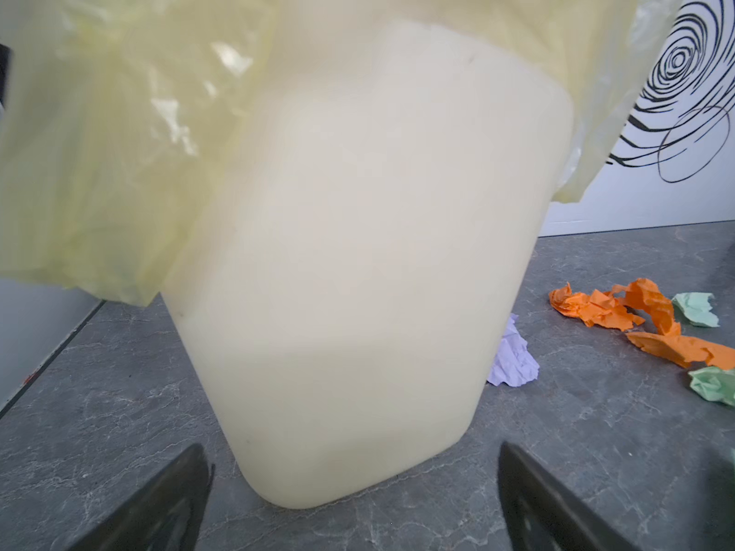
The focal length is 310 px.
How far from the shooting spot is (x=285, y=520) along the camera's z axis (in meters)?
0.192

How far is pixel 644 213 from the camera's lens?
609 mm

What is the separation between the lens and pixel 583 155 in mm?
142

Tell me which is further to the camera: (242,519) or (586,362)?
(586,362)

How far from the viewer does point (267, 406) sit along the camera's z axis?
130mm

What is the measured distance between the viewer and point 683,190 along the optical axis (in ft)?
1.973

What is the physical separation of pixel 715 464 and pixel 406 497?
0.222 metres

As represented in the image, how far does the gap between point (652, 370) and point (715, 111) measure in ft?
1.698

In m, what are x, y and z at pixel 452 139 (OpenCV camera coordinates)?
(0.026, -0.039, 0.096)

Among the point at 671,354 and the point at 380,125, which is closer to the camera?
the point at 380,125

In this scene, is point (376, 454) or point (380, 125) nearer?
point (380, 125)

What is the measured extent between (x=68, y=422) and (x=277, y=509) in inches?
7.83

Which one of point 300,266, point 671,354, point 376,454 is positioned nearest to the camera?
point 300,266

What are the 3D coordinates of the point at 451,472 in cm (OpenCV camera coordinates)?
(5.8, 13.0, 21.8)

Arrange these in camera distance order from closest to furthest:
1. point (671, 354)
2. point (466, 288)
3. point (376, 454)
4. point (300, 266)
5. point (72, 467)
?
1. point (300, 266)
2. point (466, 288)
3. point (376, 454)
4. point (72, 467)
5. point (671, 354)

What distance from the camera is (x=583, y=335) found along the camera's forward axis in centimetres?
34.0

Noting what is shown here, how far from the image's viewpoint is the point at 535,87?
10.1cm

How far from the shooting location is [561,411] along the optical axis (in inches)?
10.30

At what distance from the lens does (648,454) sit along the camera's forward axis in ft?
0.763

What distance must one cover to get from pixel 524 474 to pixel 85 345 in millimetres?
421

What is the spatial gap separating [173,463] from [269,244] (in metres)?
0.059

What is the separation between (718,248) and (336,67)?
71.0 centimetres

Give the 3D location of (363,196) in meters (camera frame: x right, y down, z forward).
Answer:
(-0.001, -0.022, 0.093)
